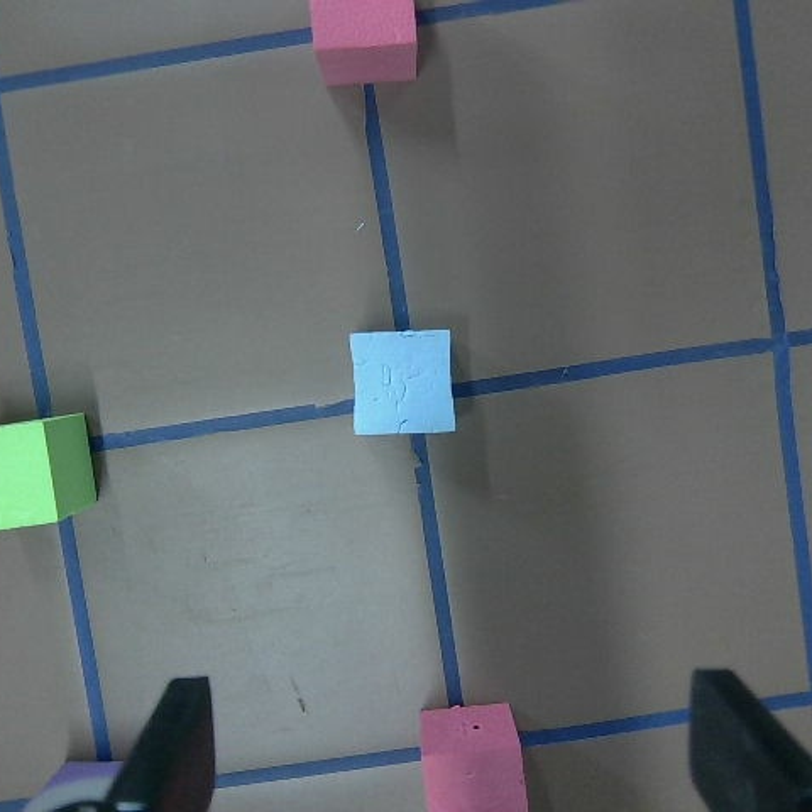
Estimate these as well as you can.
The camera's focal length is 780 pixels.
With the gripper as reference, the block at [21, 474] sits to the left.
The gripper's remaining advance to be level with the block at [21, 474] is 11.7 in.
